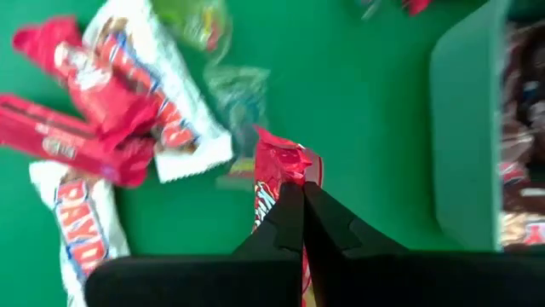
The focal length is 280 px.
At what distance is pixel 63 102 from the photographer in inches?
6.23

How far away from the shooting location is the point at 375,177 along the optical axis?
17.6cm

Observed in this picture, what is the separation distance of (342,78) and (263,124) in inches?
2.21

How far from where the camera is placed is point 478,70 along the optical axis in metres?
0.12

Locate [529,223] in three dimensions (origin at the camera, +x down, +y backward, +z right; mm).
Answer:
(36, -138, 129)

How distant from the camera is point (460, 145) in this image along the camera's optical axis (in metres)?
0.14

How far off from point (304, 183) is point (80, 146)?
119mm

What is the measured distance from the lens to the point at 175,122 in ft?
0.47

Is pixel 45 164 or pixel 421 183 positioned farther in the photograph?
pixel 421 183

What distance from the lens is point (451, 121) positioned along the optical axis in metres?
0.14

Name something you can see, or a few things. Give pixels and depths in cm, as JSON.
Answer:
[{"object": "red wrapped candy", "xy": [277, 175], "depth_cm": 10.8}]

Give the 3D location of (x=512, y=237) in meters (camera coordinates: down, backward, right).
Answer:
(0.043, -0.139, 0.122)

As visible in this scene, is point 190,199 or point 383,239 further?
point 190,199

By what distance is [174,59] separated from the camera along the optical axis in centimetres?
14.4

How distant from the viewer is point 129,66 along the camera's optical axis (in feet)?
0.45

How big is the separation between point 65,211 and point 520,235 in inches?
9.37

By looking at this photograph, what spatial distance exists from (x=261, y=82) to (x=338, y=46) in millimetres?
51

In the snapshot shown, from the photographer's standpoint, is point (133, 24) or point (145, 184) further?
point (145, 184)
